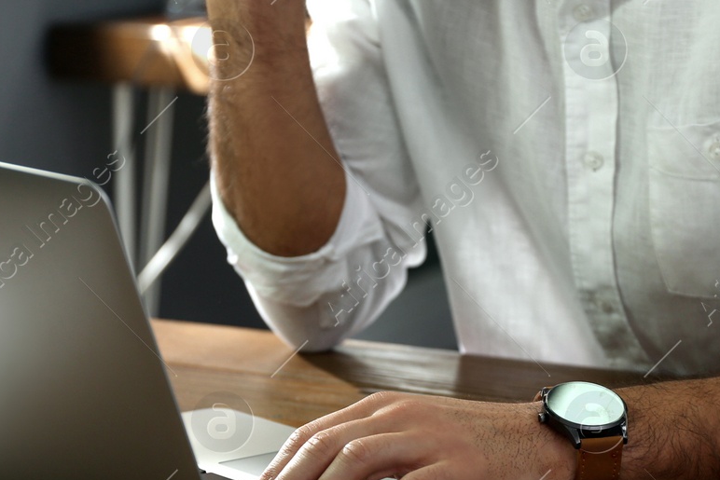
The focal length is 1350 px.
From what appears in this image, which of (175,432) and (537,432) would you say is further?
(537,432)

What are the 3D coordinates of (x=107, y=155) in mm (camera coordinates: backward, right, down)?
(-2676, -494, -166)

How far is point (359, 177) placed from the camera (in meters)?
1.38

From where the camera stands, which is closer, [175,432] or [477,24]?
[175,432]

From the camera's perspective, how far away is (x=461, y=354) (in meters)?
1.16

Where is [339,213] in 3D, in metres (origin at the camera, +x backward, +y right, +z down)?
(-1.30, -0.02, -0.03)

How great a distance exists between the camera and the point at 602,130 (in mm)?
1211

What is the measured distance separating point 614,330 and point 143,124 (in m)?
1.62

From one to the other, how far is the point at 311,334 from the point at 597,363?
33cm

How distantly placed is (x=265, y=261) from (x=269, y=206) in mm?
56

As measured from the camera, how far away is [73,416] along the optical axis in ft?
2.26

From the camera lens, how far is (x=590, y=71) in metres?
1.21

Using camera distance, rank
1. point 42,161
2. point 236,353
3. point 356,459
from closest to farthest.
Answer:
point 356,459, point 236,353, point 42,161

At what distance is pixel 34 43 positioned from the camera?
2444 mm

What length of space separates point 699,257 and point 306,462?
0.55 m

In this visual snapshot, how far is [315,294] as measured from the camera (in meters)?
1.25

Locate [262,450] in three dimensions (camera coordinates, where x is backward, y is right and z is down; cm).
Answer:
(-91, -7, 14)

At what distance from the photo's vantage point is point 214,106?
1.29 metres

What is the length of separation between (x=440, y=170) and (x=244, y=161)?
0.72ft

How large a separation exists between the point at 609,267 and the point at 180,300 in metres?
1.76

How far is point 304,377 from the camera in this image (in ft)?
3.66

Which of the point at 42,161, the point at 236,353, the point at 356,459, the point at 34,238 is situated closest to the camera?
the point at 34,238
